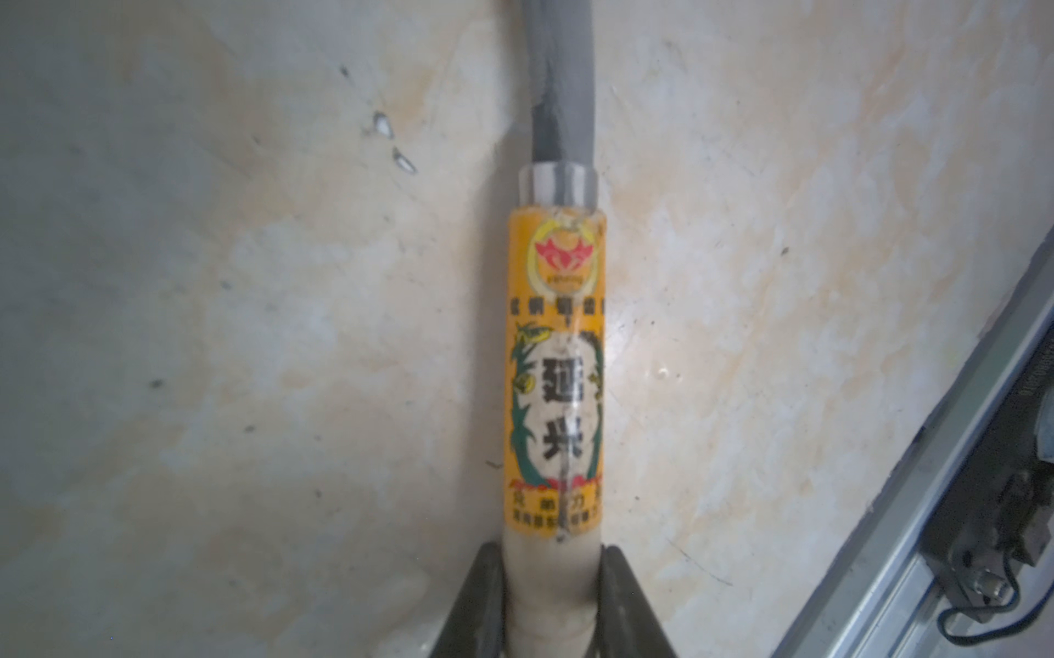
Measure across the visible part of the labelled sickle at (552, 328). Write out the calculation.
Physical span ~ 2.0 cm
Opposite edges: (505, 328), (603, 329)
Apparent span = sqrt((603 - 505)**2 + (329 - 328)**2) = 98 px
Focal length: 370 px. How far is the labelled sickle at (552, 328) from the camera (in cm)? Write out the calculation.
Distance from the camera = focal length * physical span / apparent span = 370 * 2.0 / 98 = 7.6 cm
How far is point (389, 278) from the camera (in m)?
0.076
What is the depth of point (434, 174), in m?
0.076
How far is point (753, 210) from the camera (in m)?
0.108
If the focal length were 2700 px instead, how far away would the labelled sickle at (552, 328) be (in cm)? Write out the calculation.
Distance from the camera = focal length * physical span / apparent span = 2700 * 2.0 / 98 = 55.1 cm
